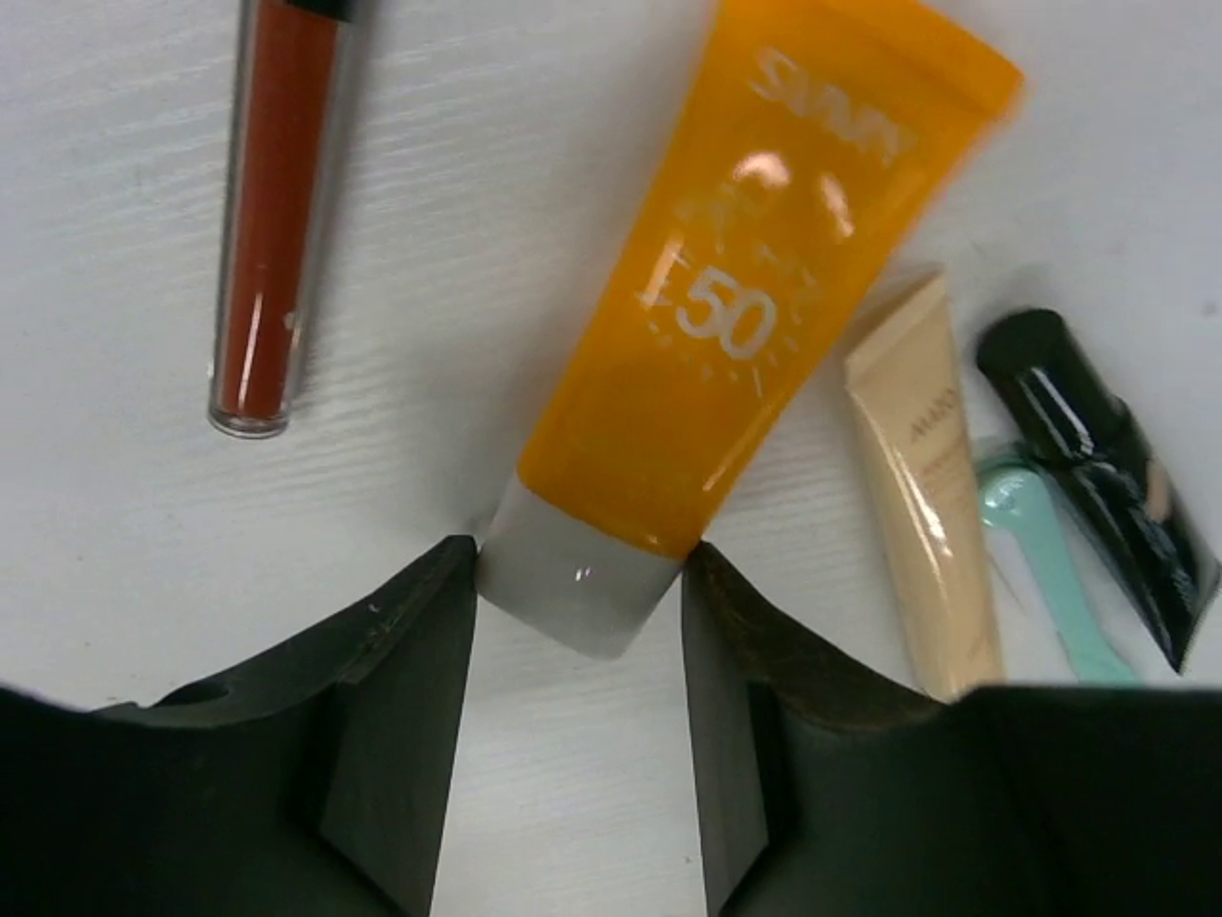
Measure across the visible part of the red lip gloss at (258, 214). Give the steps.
Physical size ≈ 1.3 cm
Edges: (225, 210), (316, 221)
Apparent size = √((316 − 225)² + (221 − 210)²) = 92 px
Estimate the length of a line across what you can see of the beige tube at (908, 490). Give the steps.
Physical size ≈ 2.0 cm
Edges: (869, 497), (976, 480)
Apparent size = √((976 − 869)² + (497 − 480)²) = 108 px
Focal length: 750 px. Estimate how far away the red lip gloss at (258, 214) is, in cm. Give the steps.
Depth = focal length × physical size / apparent size = 750 × 1.3 / 92 = 10.6 cm
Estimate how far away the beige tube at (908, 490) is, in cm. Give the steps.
Depth = focal length × physical size / apparent size = 750 × 2.0 / 108 = 13.9 cm
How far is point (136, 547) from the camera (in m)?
0.146
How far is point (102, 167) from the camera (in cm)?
11.0
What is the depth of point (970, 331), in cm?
13.6
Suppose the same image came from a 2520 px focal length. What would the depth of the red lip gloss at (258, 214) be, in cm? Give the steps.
Depth = focal length × physical size / apparent size = 2520 × 1.3 / 92 = 35.6 cm
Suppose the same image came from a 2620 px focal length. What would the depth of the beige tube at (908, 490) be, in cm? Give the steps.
Depth = focal length × physical size / apparent size = 2620 × 2.0 / 108 = 48.5 cm
